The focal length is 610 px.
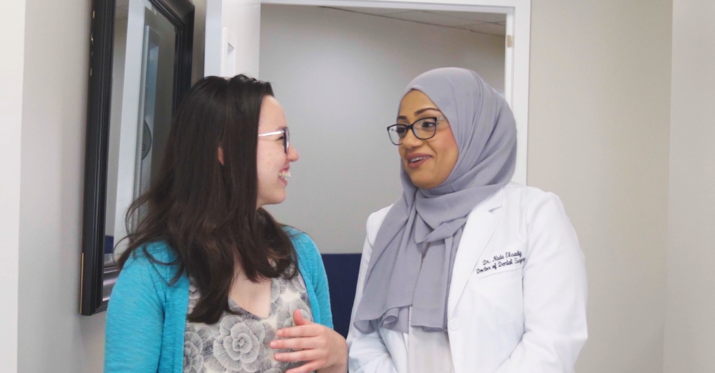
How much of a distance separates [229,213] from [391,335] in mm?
511

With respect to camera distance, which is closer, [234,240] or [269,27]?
[234,240]

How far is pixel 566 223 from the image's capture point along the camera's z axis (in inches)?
55.5

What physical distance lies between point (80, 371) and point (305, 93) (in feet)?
12.0

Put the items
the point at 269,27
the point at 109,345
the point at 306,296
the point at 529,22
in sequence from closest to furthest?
the point at 109,345, the point at 306,296, the point at 529,22, the point at 269,27

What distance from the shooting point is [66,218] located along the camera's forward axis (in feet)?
4.44

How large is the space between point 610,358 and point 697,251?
1023 millimetres

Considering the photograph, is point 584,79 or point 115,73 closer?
point 115,73

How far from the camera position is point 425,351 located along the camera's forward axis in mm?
1410

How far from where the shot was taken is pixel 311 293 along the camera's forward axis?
134 centimetres

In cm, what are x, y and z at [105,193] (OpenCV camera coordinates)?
(-61, 2, 147)

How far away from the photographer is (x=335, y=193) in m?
5.00

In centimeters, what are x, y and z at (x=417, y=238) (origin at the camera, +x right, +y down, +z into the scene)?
(15, 13, 152)

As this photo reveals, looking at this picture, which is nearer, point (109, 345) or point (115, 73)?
point (109, 345)

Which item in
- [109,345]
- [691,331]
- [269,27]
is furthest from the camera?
[269,27]

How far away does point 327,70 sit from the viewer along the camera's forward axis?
497 cm

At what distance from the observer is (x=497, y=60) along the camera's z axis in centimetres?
588

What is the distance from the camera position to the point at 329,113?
4.98 meters

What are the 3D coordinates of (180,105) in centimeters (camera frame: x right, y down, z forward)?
(-38, -17, 131)

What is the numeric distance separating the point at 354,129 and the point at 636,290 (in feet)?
9.00

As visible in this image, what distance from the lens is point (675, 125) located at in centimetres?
219

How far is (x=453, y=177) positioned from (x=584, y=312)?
424 millimetres

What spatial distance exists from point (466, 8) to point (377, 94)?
224 cm
